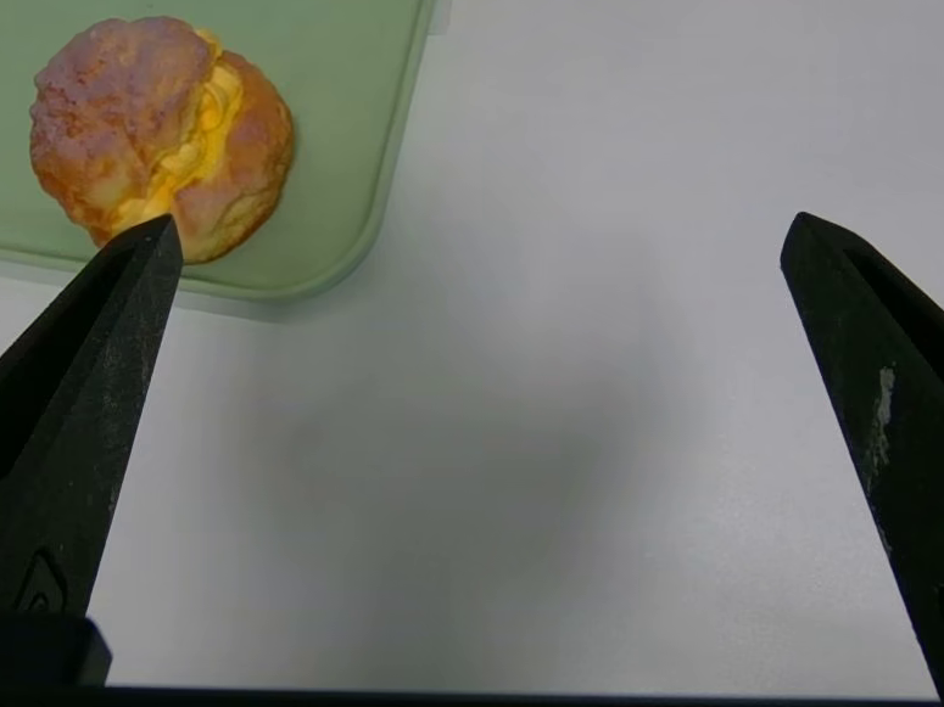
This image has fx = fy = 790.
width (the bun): 7.5 centimetres
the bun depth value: 21.9 centimetres
